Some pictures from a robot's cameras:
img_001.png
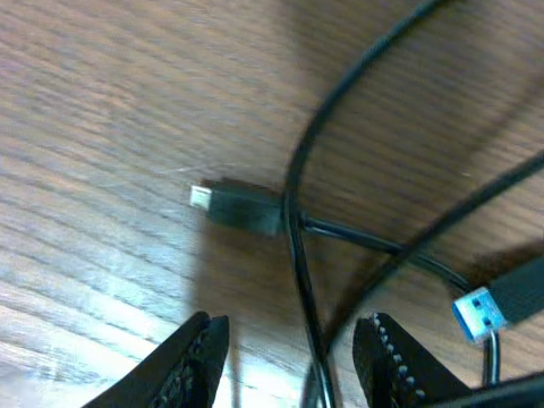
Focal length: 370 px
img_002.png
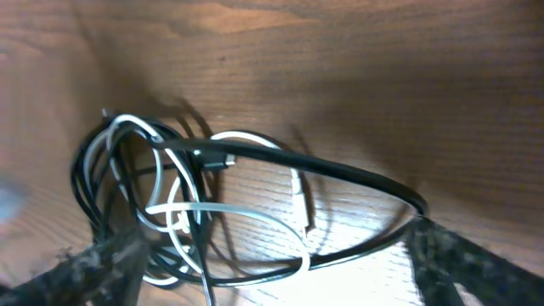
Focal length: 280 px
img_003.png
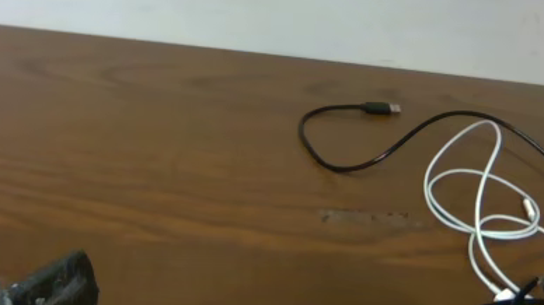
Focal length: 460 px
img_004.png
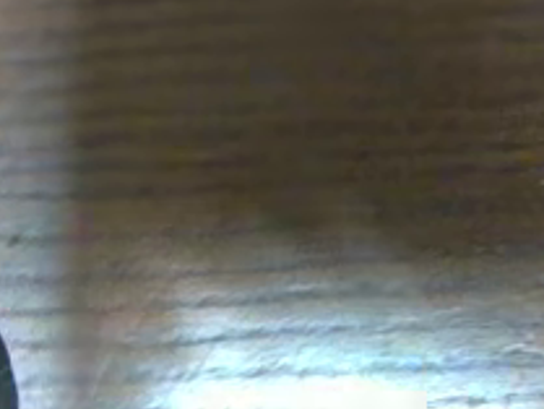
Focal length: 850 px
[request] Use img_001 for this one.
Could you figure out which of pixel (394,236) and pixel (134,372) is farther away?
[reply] Pixel (394,236)
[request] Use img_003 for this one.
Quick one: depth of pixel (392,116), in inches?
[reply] 19.0 inches
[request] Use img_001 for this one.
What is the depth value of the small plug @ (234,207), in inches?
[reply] 4.4 inches
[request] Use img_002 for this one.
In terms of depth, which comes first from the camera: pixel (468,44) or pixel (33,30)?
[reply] Pixel (468,44)
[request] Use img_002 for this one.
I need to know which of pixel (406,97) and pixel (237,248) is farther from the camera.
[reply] Pixel (237,248)
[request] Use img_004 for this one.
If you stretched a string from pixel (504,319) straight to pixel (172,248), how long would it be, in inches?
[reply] 1.9 inches
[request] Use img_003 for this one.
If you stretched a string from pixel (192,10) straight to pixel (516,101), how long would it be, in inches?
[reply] 16.5 inches
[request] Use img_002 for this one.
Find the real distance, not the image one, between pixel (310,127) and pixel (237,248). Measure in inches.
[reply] 3.4 inches
